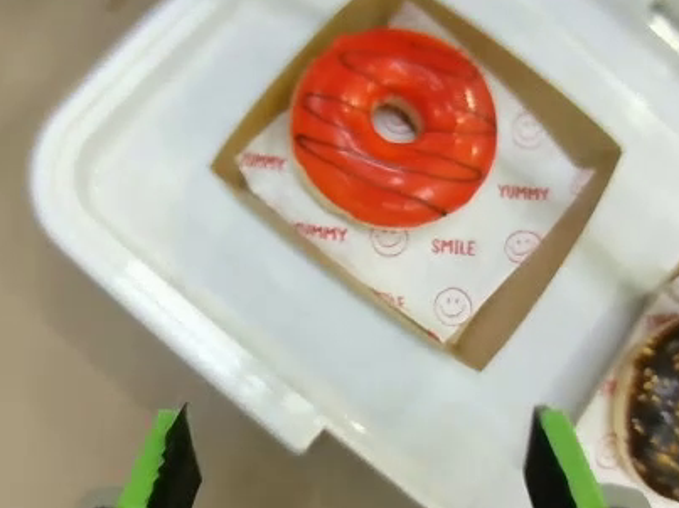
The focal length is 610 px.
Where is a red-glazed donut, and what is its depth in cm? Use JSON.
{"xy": [393, 185], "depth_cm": 24.8}
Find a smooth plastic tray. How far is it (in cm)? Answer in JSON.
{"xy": [128, 194], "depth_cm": 26.5}
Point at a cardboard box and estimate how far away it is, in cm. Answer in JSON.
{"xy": [588, 147], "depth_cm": 27.5}
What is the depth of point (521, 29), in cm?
30.3
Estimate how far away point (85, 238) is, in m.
0.24
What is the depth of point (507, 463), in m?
0.27
